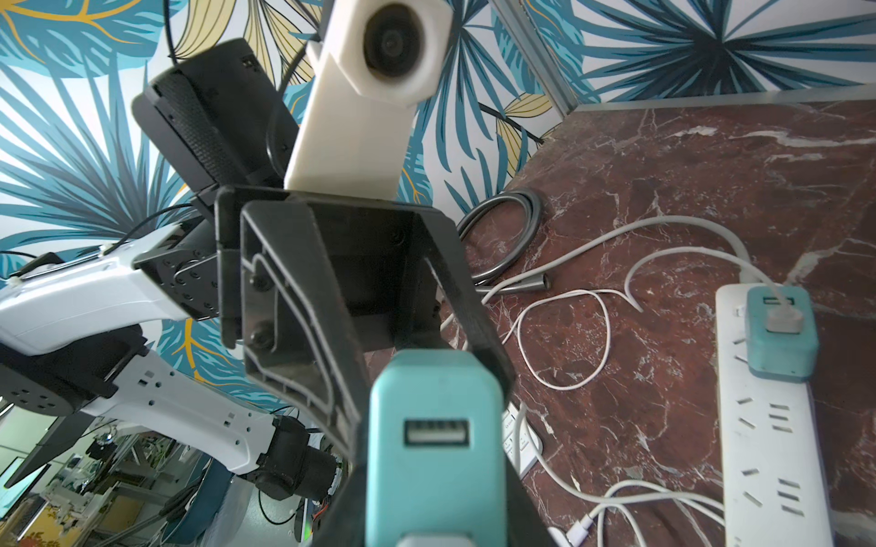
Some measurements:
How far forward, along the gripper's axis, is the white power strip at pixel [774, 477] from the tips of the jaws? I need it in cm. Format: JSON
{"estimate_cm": 4.9}

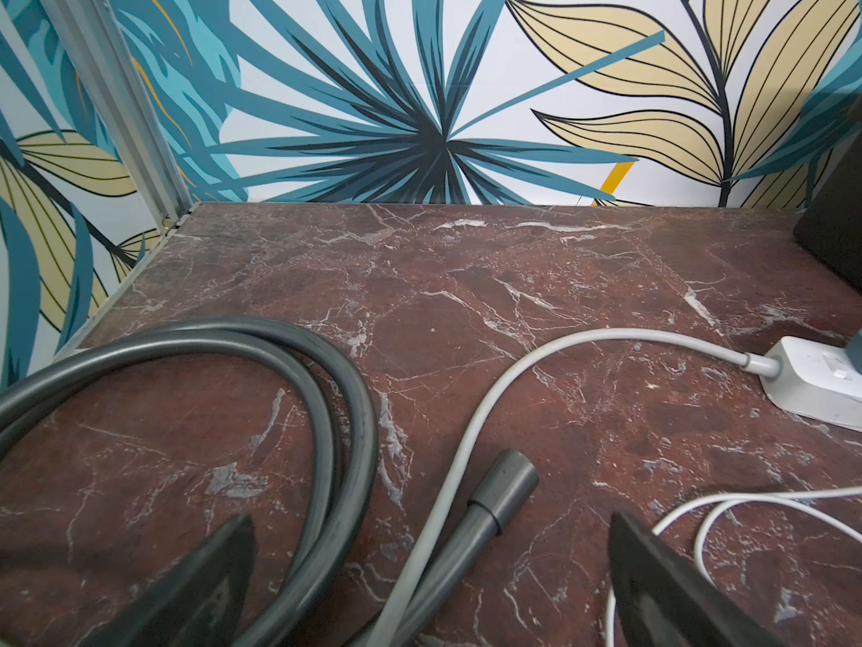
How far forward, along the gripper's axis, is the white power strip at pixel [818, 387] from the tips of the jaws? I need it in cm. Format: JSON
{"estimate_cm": 10.9}

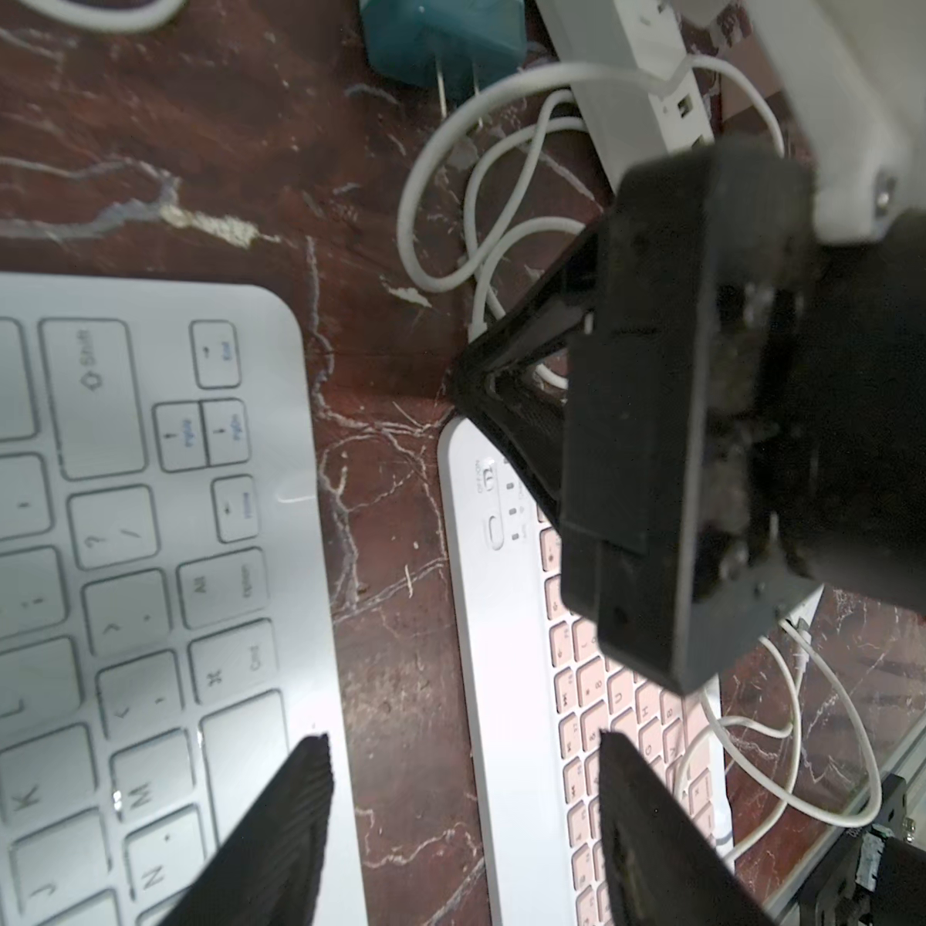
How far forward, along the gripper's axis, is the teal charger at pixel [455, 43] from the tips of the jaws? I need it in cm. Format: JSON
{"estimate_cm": 10.4}

